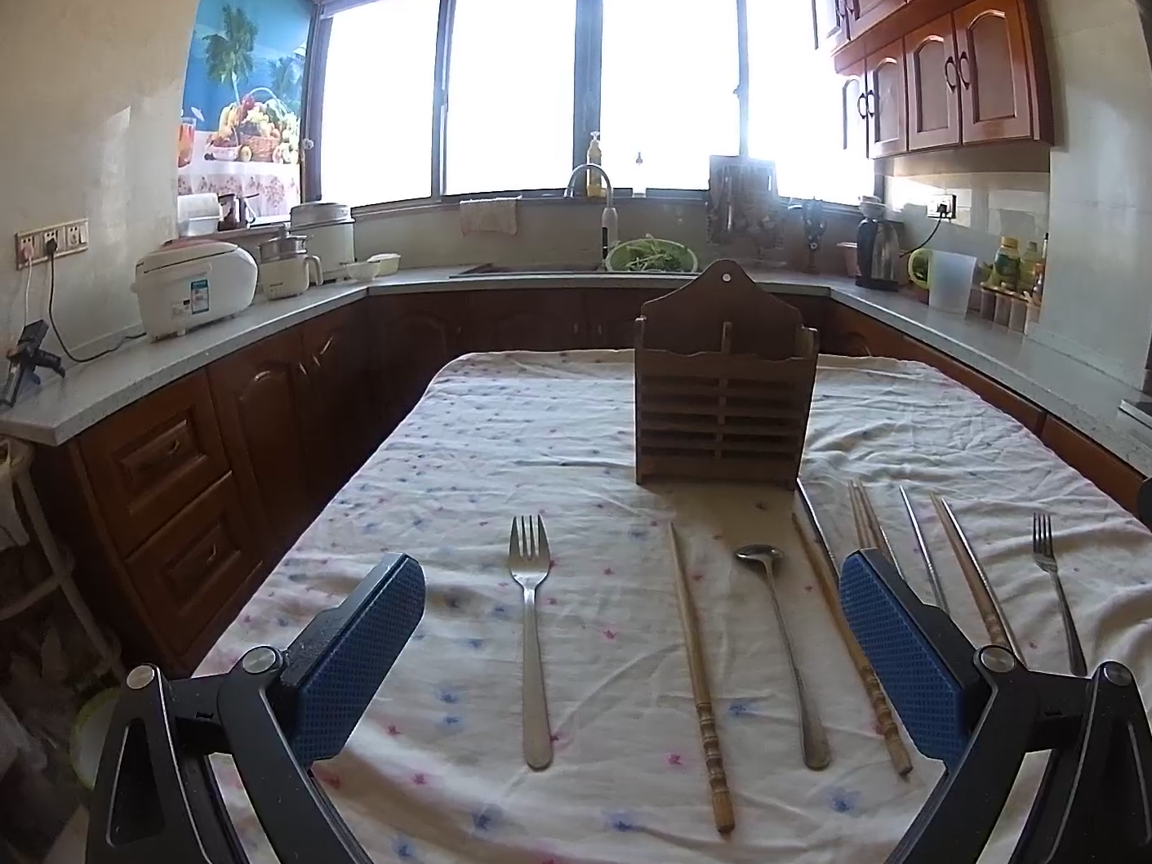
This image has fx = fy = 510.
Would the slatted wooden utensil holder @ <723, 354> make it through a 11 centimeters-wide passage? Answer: No.
